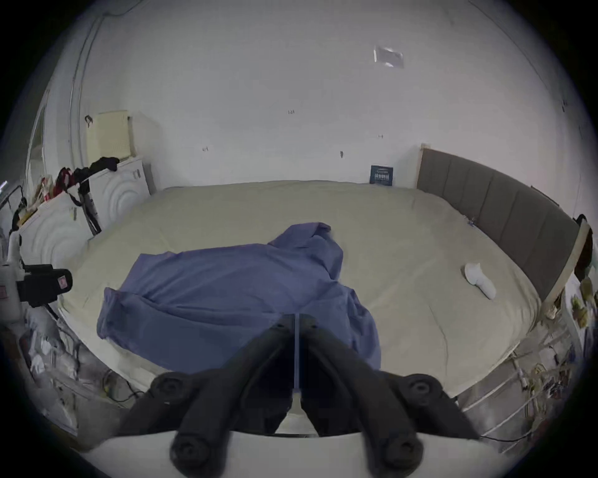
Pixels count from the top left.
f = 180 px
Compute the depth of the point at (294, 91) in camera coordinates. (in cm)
89
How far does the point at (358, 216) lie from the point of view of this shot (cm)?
66
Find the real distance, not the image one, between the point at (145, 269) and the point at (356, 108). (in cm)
139
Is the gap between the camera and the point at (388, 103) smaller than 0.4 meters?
nope
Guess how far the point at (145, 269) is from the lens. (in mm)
380
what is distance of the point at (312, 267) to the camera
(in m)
0.40
